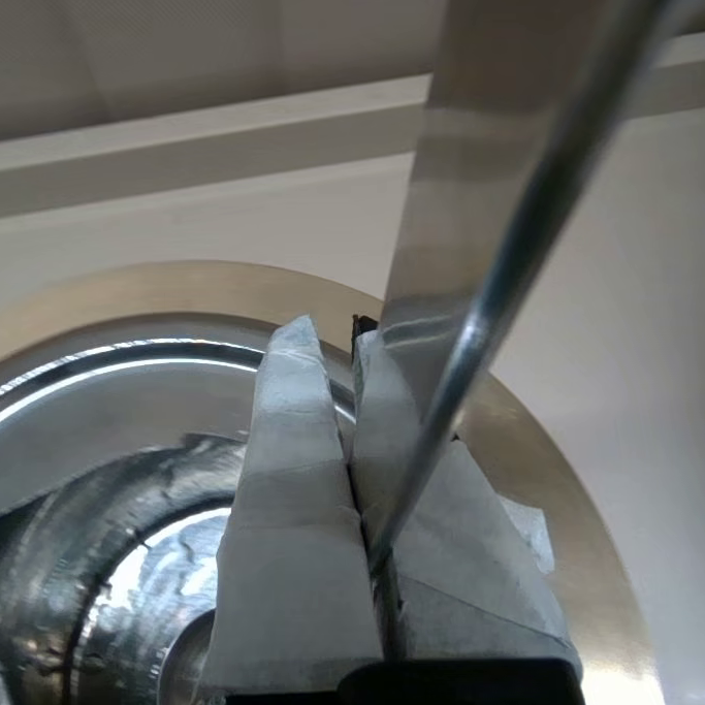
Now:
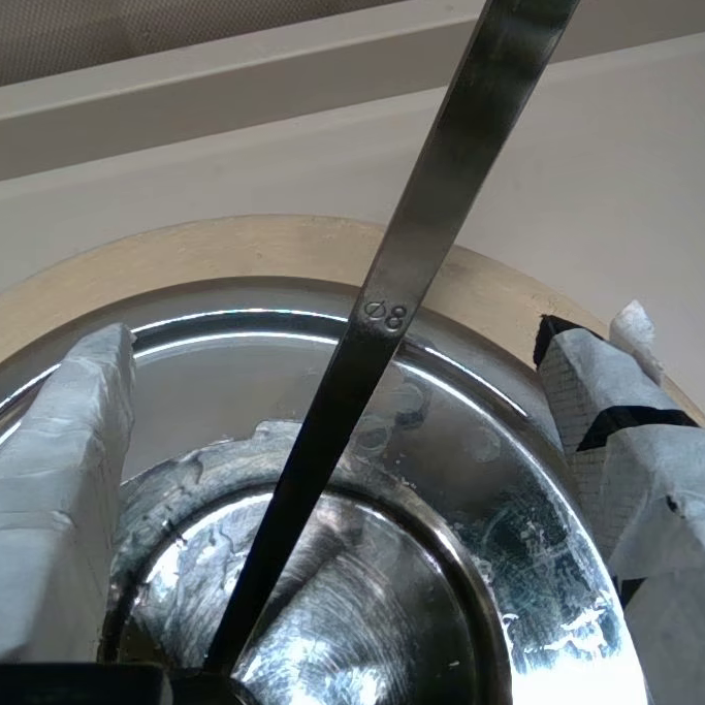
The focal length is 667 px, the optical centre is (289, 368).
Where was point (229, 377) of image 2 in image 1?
[166, 395]
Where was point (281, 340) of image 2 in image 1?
[209, 366]
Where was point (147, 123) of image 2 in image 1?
[117, 178]
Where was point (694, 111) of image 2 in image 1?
[585, 192]
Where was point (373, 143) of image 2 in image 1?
[309, 205]
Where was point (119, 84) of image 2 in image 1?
[94, 146]
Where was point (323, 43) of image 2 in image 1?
[268, 121]
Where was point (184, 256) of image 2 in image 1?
[138, 292]
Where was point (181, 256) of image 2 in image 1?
[136, 292]
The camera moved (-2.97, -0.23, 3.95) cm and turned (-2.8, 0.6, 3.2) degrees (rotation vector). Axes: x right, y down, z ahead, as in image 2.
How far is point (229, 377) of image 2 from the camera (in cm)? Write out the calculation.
Match in image 1: (166, 395)
Lens distortion: small
Corrected for the turn = (166, 395) rotated by (2.8, -0.6, -3.2) degrees = (160, 369)
Disparity in x = 160 - 229 = -69 px
Pixels from centre = 160 - 289 = -129 px
Depth = (focal length * move right - pixels from centre * move ahead) / disparity = (667 * (-2.97) - (-129) * 3.95) / (-69) = (-1980.99 - (-509.55)) / (-69) = -1471.44 / (-69) = 21.3 cm
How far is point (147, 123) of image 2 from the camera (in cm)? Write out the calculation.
Match in image 1: (117, 178)
Lens distortion: small
Corrected for the turn = (117, 178) rotated by (2.8, -0.6, -3.2) degrees = (95, 152)
Disparity in x = 95 - 147 = -52 px
Pixels from centre = 95 - 289 = -194 px
Depth = (focal length * move right - pixels from centre * move ahead) / disparity = (667 * (-2.97) - (-194) * 3.95) / (-52) = (-1980.99 - (-766.3)) / (-52) = -1214.69 / (-52) = 23.4 cm
